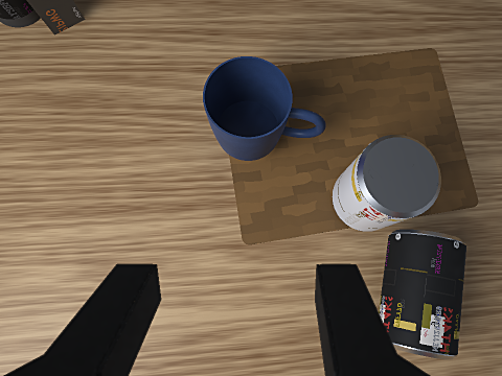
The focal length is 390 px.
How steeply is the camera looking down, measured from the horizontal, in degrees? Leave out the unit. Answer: 78
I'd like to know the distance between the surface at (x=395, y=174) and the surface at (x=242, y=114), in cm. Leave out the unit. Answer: 19.5
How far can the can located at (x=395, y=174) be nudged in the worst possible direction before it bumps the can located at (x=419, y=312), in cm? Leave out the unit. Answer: 0.7
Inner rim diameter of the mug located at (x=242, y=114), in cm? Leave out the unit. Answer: 7.9
